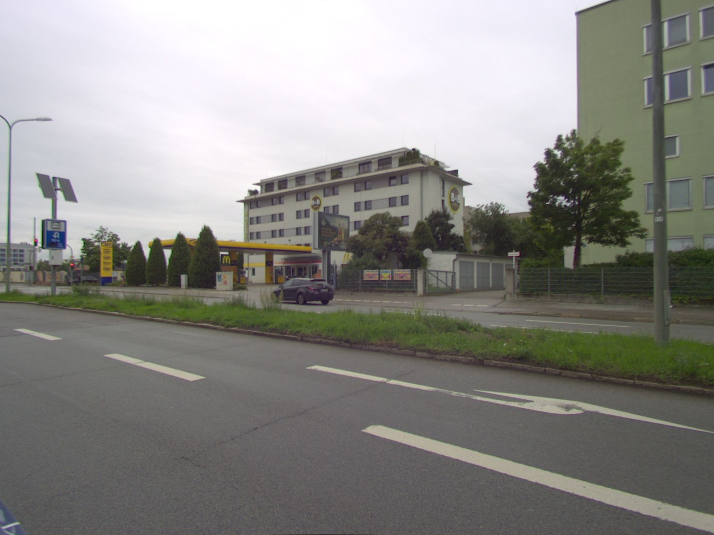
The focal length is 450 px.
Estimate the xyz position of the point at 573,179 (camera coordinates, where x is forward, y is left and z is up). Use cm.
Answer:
(2061, -966, 382)

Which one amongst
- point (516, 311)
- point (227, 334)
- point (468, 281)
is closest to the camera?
point (227, 334)

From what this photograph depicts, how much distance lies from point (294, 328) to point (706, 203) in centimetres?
2854

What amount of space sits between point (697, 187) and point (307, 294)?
23752 millimetres

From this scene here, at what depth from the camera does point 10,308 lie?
19.2 meters

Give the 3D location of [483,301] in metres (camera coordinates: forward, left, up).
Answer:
(24.35, -6.74, -1.76)

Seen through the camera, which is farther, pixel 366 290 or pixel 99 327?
pixel 366 290

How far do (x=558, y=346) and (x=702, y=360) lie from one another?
5.27ft

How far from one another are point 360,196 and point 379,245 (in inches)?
1315

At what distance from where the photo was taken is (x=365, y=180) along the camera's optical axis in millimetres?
63391

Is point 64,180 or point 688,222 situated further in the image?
point 688,222

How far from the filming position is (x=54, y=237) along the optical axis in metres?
21.9

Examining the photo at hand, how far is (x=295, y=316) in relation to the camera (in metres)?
11.0

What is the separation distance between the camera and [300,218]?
248ft

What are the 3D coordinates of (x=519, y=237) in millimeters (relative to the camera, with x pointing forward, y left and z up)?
(54543, -19266, 3454)

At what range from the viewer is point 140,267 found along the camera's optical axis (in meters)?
52.9

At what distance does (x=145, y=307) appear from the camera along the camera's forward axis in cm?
1604

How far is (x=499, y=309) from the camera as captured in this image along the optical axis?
20.8 meters

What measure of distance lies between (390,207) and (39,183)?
149ft

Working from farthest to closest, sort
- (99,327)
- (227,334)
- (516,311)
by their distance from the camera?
(516,311) → (99,327) → (227,334)

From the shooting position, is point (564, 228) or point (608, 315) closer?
point (608, 315)

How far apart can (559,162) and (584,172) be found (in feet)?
3.75

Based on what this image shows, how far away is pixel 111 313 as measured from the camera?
592 inches
